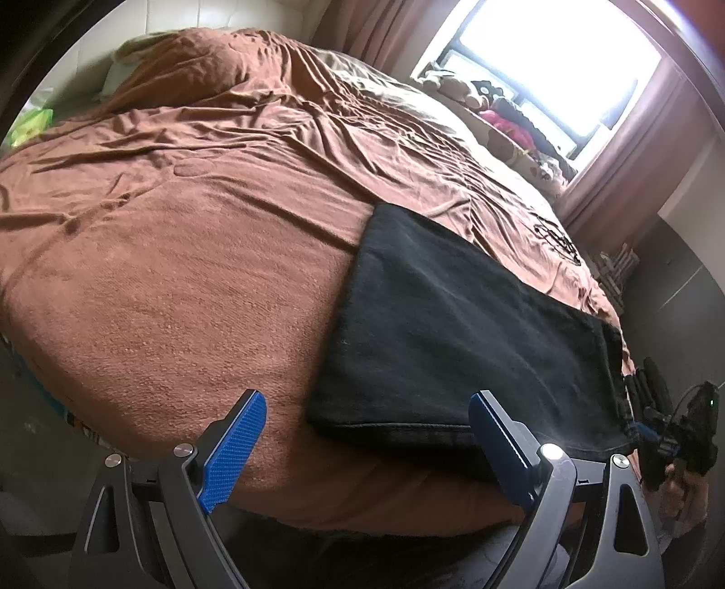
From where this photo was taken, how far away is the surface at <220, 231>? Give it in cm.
Roughly 21.7 cm.
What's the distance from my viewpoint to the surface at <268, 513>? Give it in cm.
Somewhere near 12.0 cm.
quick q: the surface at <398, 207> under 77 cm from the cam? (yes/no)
yes
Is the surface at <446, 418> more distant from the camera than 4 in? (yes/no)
yes
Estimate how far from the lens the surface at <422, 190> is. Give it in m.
The depth is 0.466 m.
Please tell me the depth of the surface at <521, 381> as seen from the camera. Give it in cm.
Looks like 20.9 cm.
